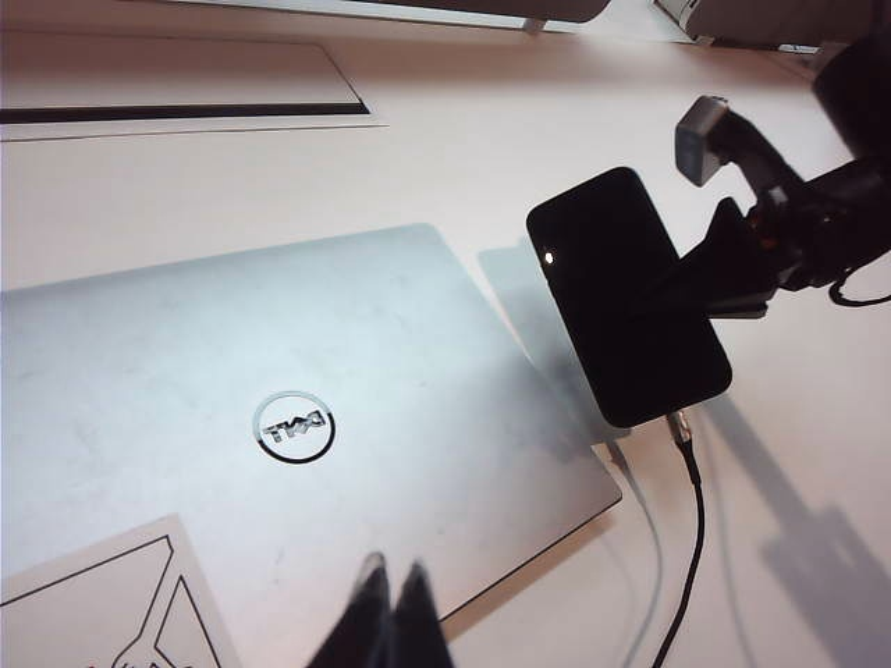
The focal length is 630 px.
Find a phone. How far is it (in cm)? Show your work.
Location: (602, 242)
Endpoints: (579, 186), (674, 409)
Apparent size = sqrt((674 - 579)**2 + (409 - 186)**2) = 242 px
Real size ~ 15.9 cm
Depth = focal length * real size / apparent size = 630 * 15.9 / 242 = 41.4 cm
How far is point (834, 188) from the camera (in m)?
0.35
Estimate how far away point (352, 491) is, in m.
0.31
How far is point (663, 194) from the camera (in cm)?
67.2
